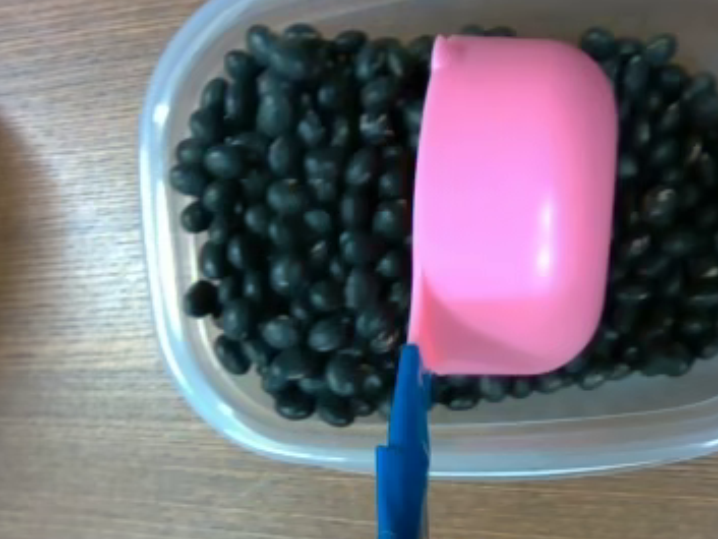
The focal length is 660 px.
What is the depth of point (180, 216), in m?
0.162
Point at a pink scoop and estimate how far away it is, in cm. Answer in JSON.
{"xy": [521, 112], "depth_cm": 12.6}
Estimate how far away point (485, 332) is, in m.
0.132
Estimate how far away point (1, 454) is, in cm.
26.6
